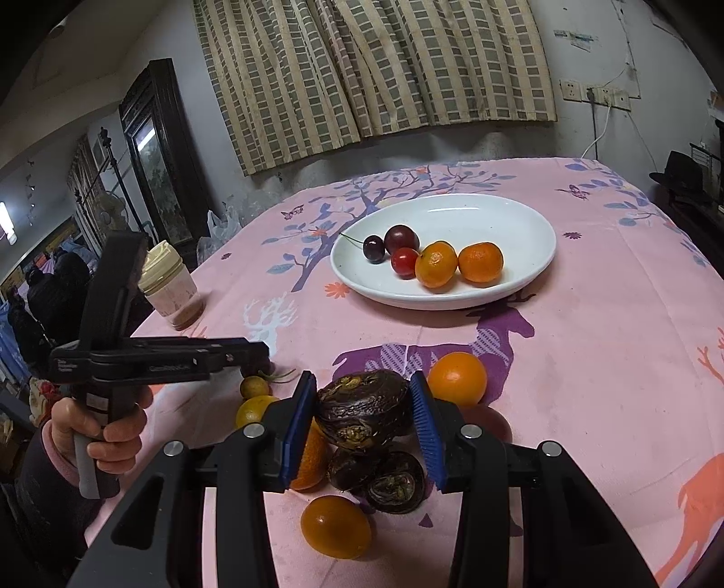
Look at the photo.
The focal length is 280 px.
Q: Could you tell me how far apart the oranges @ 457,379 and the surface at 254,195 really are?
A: 55 inches
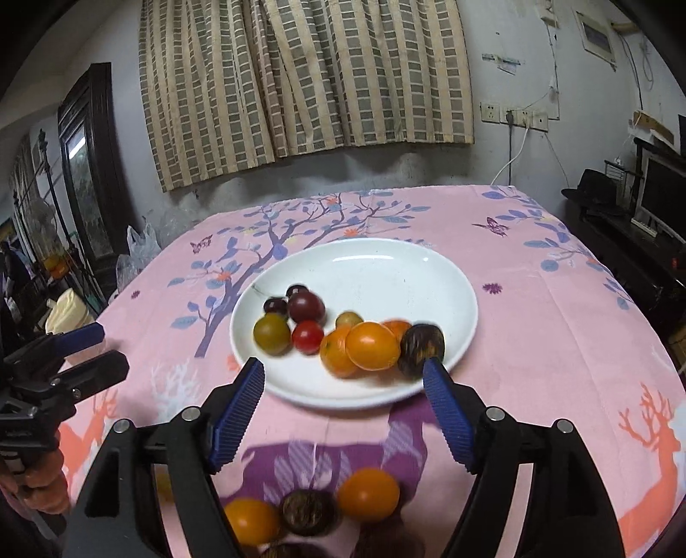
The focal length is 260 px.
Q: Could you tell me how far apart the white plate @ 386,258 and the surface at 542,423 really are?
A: 11 inches
